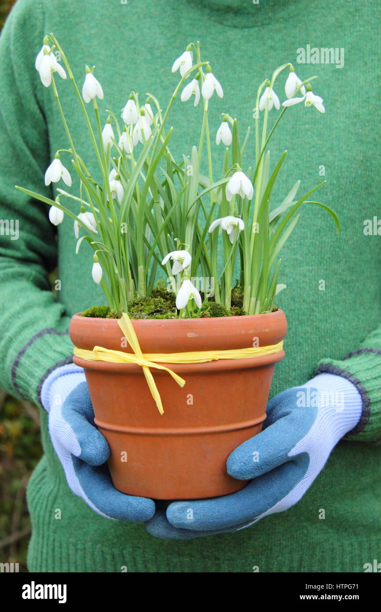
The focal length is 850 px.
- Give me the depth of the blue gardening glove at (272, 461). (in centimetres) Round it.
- The blue gardening glove at (272, 461) appears at a camera distance of 67 centimetres.
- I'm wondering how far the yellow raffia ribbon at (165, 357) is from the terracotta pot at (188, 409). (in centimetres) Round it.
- The Euclidean distance from the terracotta pot at (188, 409) to the yellow raffia ribbon at (165, 357) measures 5 centimetres.
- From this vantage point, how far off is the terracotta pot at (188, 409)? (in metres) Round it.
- The terracotta pot at (188, 409) has a depth from the camera of 0.66 metres.
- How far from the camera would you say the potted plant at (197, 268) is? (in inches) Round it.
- Along the camera's viewing axis, the potted plant at (197, 268) is 27 inches out.
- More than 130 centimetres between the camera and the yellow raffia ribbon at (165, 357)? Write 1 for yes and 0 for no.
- 0
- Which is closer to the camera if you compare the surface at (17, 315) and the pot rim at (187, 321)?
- Of the surface at (17, 315) and the pot rim at (187, 321), the lower depth value goes to the pot rim at (187, 321).
